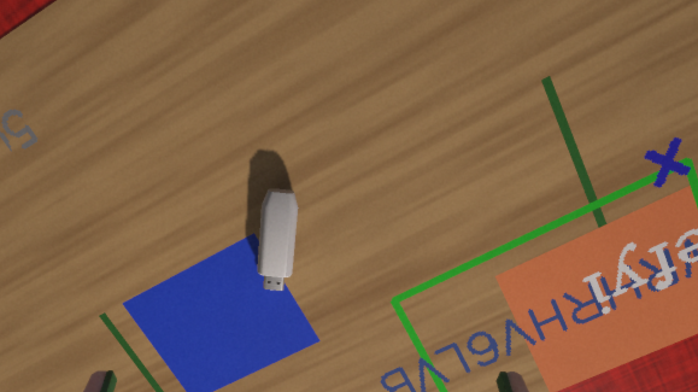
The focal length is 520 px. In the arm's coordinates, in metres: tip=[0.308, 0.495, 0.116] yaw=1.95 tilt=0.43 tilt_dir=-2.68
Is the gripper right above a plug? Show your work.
Plug: pixel (277, 238)
Where the gripper would land: (315, 251)
Gap right in the picture ~ -0.014 m
Gap up in the picture ~ 0.008 m
Picture right, in the arm's axes = (cos(yaw), sin(yaw)) = (cos(1.95), sin(1.95)) = (-0.370, 0.929)
Picture up, in the arm's axes = (-sin(yaw), cos(yaw)) = (-0.929, -0.370)
Move = gap right * picture right + gap up * picture up = -0.014 * (-0.370, 0.929) + 0.008 * (-0.929, -0.370) = (-0.002, -0.016) m
Goal = tip + move = (0.308, 0.495) + (-0.002, -0.016) = (0.306, 0.479) m
Distance to move = sqrt((-0.002)**2 + (-0.016)**2) = 0.016 m
Lined up (within 0.02 m)? 0.016 < 0.02, so yes
